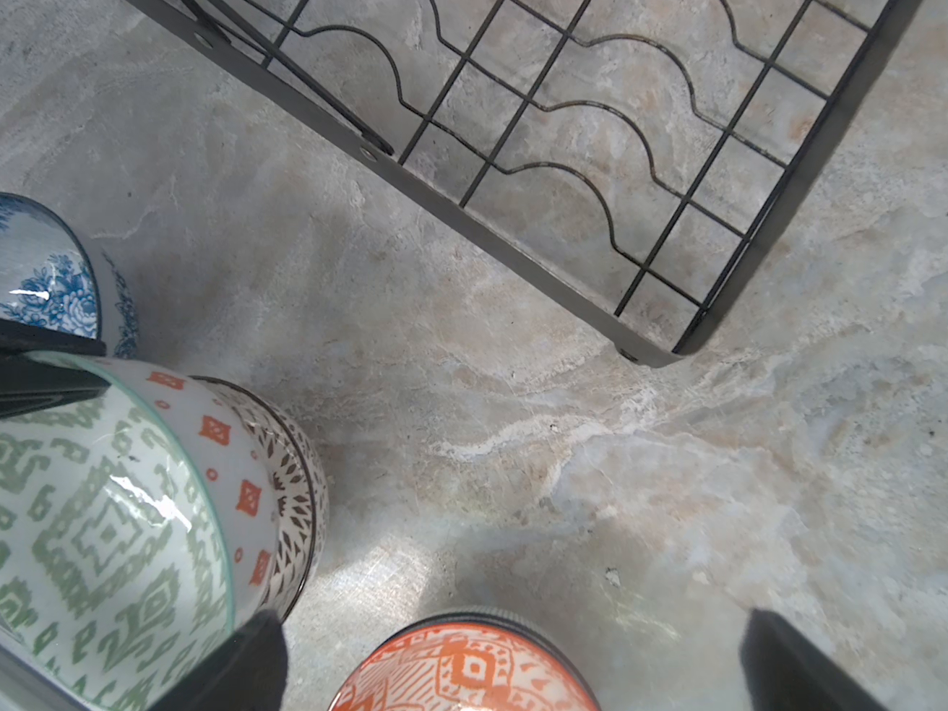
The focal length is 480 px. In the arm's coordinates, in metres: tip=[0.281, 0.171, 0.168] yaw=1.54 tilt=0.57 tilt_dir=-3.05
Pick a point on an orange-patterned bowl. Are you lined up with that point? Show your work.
Orange-patterned bowl: at (463, 708)
Where the gripper would land: (537, 495)
Offset right in the image ≈ -0.021 m
Offset up in the image ≈ -0.051 m
Image right, in the arm's axes = (cos(yaw), sin(yaw)) = (cos(1.54), sin(1.54)) = (0.031, 1.000)
Image up, in the arm's axes = (-sin(yaw), cos(yaw)) = (-1.000, 0.031)
Move = offset right × image right + offset up × image up = -0.021 × (0.031, 1.000) + (-0.051) × (-1.000, 0.031) = (0.050, -0.023) m
New position = tip + move = (0.281, 0.171) + (0.050, -0.023) = (0.331, 0.148) m
Length of the move = √(0.050² + (-0.023)²) = 0.055 m
Lined up (within 0.02 m)? 0.055 ≥ 0.02, so no
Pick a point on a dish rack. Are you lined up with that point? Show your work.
Dish rack: at (603, 91)
Where the gripper would land: (537, 495)
Offset right in the image ≈ 0.038 m
Offset up in the image ≈ 0.195 m
Image right, in the arm's axes = (cos(yaw), sin(yaw)) = (cos(1.54), sin(1.54)) = (0.031, 1.000)
Image up, in the arm's axes = (-sin(yaw), cos(yaw)) = (-1.000, 0.031)
Move = offset right × image right + offset up × image up = 0.038 × (0.031, 1.000) + 0.195 × (-1.000, 0.031) = (-0.194, 0.044) m
New position = tip + move = (0.281, 0.171) + (-0.194, 0.044) = (0.087, 0.215) m
Length of the move = √((-0.194)² + 0.044²) = 0.199 m
Lined up (within 0.02 m)? 0.199 ≥ 0.02, so no
